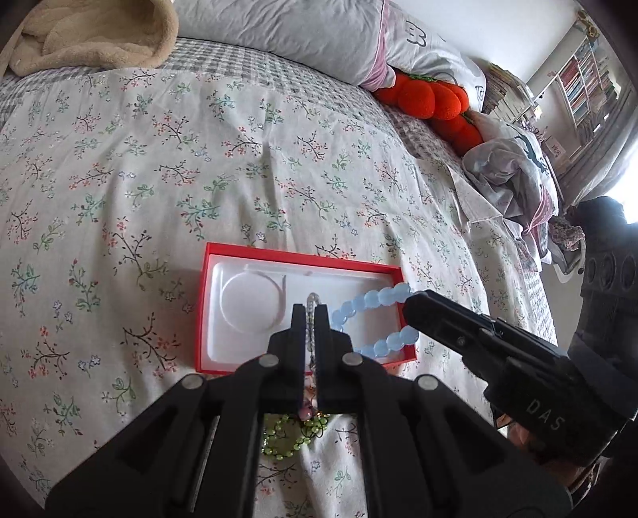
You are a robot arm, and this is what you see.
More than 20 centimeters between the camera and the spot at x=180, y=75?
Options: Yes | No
Yes
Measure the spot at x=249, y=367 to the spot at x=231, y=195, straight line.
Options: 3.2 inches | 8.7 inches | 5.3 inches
8.7 inches
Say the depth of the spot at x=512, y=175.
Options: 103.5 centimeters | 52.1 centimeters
52.1 centimeters
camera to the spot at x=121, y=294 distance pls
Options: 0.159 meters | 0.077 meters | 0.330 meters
0.159 meters
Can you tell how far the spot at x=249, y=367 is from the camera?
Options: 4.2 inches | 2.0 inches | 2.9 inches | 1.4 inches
2.9 inches
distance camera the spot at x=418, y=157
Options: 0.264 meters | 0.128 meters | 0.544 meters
0.544 meters
